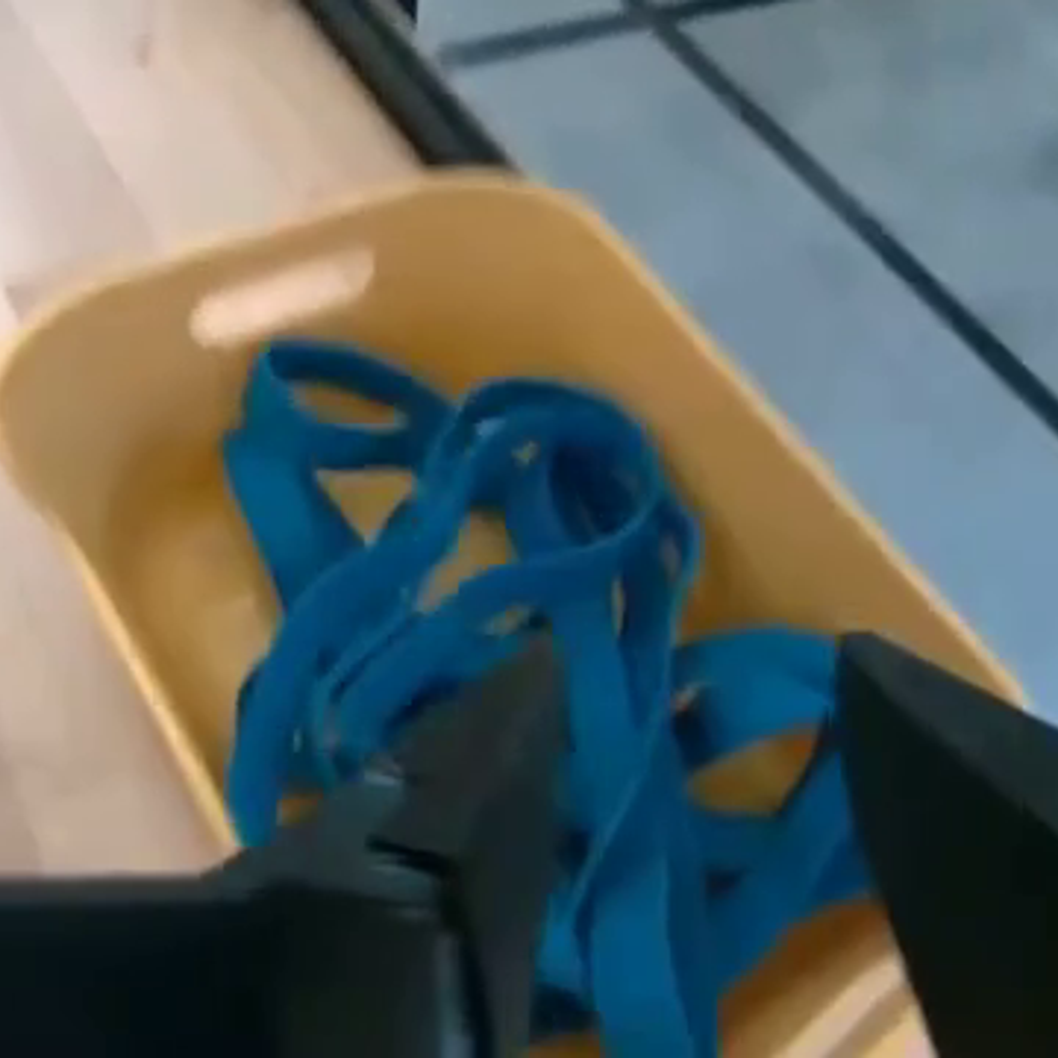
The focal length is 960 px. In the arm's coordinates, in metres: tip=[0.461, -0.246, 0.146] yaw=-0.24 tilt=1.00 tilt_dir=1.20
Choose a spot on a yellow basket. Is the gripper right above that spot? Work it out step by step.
Yellow basket: at (465, 274)
Where the gripper would land: (518, 960)
Offset right in the picture ≈ -0.031 m
Offset up in the picture ≈ 0.150 m
Picture right, in the arm's axes = (cos(yaw), sin(yaw)) = (cos(-0.24), sin(-0.24)) = (0.971, -0.238)
Picture up, in the arm's axes = (-sin(yaw), cos(yaw)) = (0.238, 0.971)
Move = offset right × picture right + offset up × picture up = -0.031 × (0.971, -0.238) + 0.150 × (0.238, 0.971) = (0.006, 0.153) m
New position = tip + move = (0.461, -0.246) + (0.006, 0.153) = (0.467, -0.093) m
Length of the move = √(0.006² + 0.153²) = 0.153 m
Lined up (within 0.02 m)? 0.153 ≥ 0.02, so no
